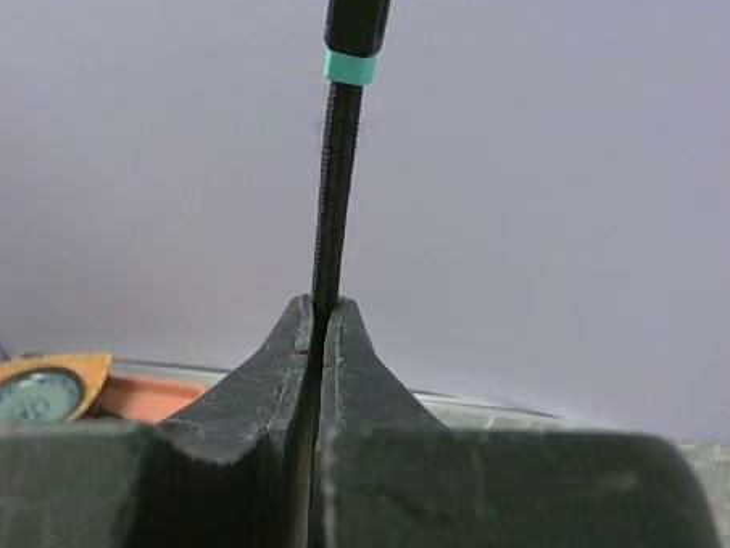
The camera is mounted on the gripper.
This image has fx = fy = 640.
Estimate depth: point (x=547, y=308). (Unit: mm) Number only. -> 741
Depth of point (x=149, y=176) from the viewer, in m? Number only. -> 0.792
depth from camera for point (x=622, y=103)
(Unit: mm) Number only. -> 583
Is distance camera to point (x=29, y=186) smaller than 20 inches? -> no
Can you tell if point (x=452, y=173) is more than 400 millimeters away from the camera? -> yes
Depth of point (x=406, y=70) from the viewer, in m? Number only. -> 0.622
